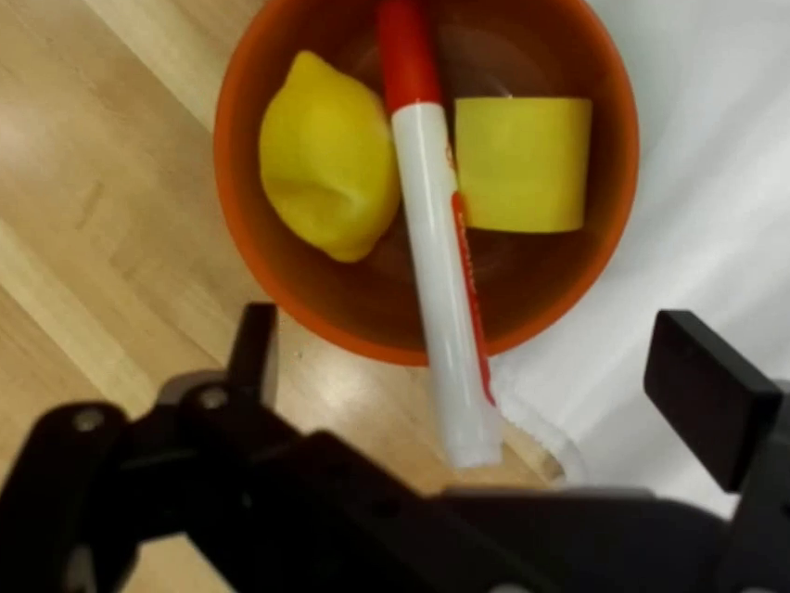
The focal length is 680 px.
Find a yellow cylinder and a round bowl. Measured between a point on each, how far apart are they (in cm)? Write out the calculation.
Yellow cylinder: at (524, 164), depth: about 18.5 cm
Round bowl: at (537, 292), depth: about 21.1 cm
Gap in the image plane: about 3.8 cm
Depth gap = 21.1 - 18.5 = 2.6 cm
Distance = sqrt(gap in the image plane^2 + depth gap^2) = sqrt(3.8^2 + 2.6^2) = 4.6 cm
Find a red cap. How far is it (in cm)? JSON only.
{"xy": [411, 55], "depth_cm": 19.9}
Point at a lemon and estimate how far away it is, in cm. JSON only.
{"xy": [327, 158], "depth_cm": 19.8}
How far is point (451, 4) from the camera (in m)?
0.214
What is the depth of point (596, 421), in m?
0.248
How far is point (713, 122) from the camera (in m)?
0.216
